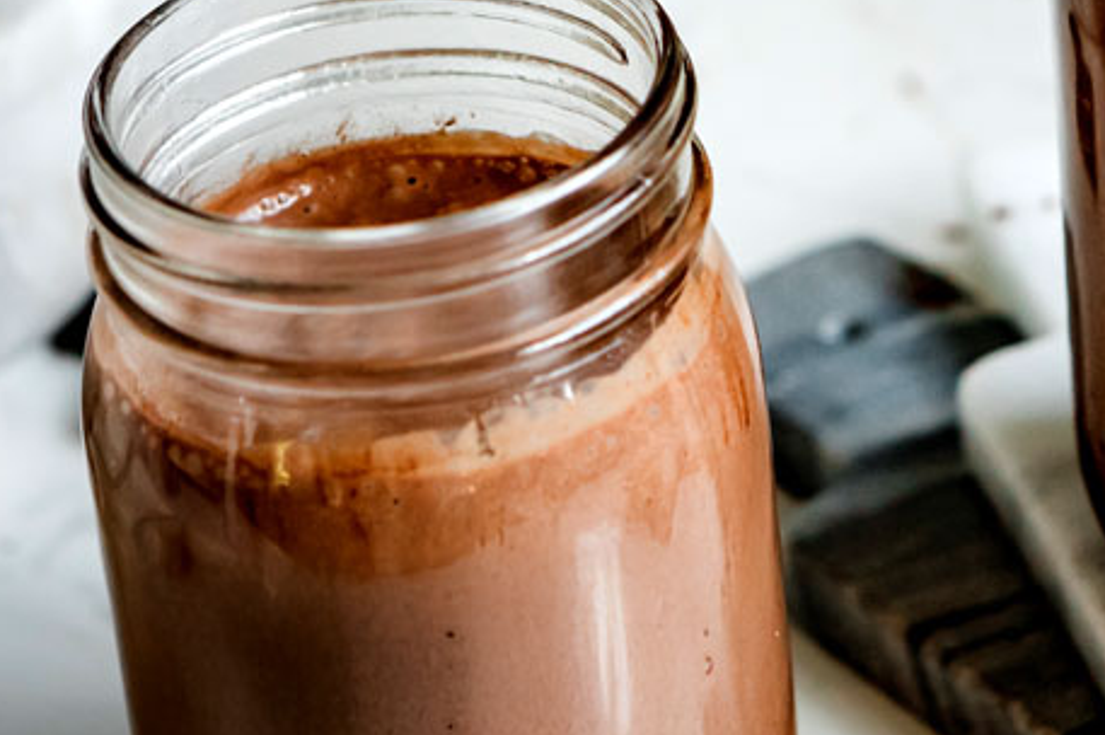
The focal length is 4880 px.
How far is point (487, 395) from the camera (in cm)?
54.1
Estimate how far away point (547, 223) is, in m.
0.535
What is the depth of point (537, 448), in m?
0.541
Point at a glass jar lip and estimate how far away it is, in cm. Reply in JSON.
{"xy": [431, 230], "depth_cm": 52.8}
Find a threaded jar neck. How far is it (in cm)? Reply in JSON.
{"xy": [385, 85], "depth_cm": 59.3}
